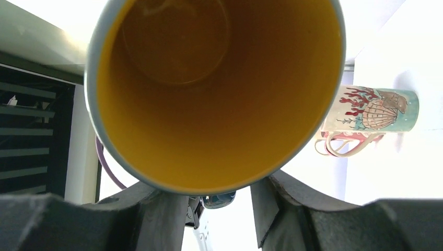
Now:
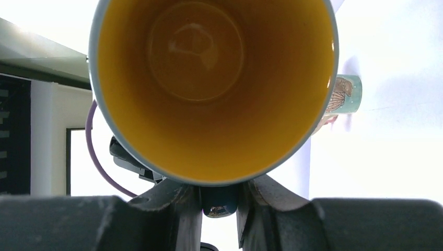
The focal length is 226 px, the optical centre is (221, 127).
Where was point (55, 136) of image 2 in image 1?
[90, 137]
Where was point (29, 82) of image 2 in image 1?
[74, 86]
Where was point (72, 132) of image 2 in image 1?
hidden
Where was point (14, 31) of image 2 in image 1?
[67, 39]
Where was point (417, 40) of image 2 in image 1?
out of view
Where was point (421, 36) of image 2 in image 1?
out of view
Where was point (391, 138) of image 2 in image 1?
out of view
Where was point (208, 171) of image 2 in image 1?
moved
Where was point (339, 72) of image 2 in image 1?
[387, 87]
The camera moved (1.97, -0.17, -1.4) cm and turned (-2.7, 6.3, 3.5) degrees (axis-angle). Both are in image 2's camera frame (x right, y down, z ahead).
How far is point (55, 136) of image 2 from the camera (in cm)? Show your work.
Match in image 1: (90, 137)
Lens distortion: small
Without the rotation = (90, 137) rotated by (2.7, -6.3, -3.5) degrees = (55, 136)
Shift in x = 55 - 55 = 0 px, too small to triangulate
Depth ≈ 193.1 cm
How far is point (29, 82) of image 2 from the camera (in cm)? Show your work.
Match in image 1: (74, 86)
Lens distortion: small
Without the rotation = (74, 86) rotated by (2.7, -6.3, -3.5) degrees = (31, 82)
Shift in x = 31 - 29 = 2 px, too small to triangulate
Depth ≈ 169.7 cm
